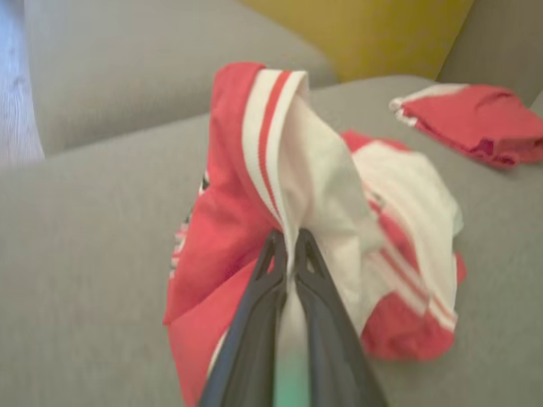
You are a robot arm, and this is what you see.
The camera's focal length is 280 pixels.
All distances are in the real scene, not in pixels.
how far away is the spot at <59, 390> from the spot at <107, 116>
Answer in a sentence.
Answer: They're about 37.0 cm apart.
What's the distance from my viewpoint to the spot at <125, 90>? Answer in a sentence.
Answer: It's 42.3 cm away.
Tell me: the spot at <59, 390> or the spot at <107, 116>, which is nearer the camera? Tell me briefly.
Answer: The spot at <59, 390>.
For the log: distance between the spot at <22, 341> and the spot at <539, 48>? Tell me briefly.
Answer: 91.5 cm
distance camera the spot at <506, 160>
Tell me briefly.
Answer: Approximately 28.7 cm.
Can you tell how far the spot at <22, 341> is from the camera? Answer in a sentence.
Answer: It's 14.7 cm away.
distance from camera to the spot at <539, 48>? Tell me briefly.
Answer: About 54.6 cm.
